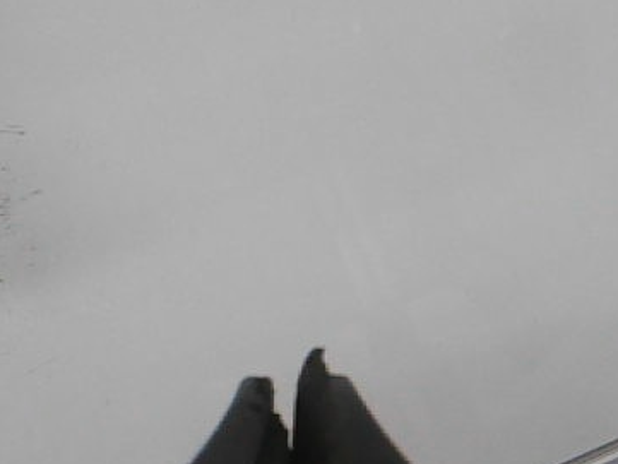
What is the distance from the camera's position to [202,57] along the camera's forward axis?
34.5 centimetres

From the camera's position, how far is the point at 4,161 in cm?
33.2

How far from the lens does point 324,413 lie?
105 millimetres

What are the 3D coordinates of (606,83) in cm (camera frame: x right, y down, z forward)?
(14.3, -7.2, 41.0)

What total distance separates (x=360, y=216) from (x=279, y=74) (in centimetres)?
7.7

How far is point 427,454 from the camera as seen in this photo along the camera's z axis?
0.447m

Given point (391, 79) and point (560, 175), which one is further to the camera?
point (560, 175)

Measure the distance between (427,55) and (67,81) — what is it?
0.511 ft

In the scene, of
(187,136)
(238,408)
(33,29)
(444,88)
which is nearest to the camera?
(238,408)

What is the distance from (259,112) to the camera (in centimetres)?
36.0

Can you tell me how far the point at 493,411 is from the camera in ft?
1.481

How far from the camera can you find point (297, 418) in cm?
12.2

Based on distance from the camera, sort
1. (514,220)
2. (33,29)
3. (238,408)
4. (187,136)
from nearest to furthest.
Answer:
(238,408), (33,29), (187,136), (514,220)

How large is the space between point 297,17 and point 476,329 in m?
0.184

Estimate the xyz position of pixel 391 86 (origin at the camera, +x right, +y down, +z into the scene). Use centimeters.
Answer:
(3.7, -6.5, 37.6)

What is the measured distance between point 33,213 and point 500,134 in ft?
0.705

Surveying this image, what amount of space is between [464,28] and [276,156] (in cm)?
10.2

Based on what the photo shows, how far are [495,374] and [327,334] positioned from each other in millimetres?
101

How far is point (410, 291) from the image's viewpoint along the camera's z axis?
16.23 inches

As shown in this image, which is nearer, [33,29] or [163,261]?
[33,29]

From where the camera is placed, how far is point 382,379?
1.388 ft

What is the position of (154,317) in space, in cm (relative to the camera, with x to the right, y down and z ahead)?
(-6.9, 3.8, 37.3)

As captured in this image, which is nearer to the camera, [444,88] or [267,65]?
[267,65]
